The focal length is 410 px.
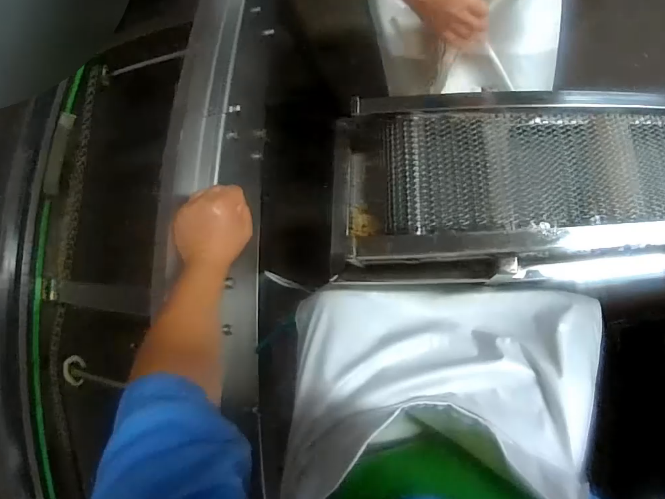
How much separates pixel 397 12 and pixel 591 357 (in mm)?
629

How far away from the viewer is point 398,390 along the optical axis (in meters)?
0.521

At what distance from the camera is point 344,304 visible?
631 millimetres

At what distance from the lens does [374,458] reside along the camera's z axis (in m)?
0.320

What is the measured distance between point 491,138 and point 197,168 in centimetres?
37.5

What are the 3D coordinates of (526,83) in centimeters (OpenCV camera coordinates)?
(32.6, -27.3, 59.5)

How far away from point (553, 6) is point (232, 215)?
62.9 cm

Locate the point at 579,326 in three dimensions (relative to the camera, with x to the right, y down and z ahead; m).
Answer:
(0.362, 0.126, 0.525)

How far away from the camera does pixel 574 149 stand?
44.1 cm

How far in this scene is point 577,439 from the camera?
423 millimetres

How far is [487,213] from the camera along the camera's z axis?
459 millimetres

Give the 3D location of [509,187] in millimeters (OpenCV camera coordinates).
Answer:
(213, -72, 458)

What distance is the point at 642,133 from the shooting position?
0.415m

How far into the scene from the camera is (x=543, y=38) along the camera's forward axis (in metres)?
0.570

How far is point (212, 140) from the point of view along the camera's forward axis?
0.507 metres

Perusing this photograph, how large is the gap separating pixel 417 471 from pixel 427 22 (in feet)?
1.759
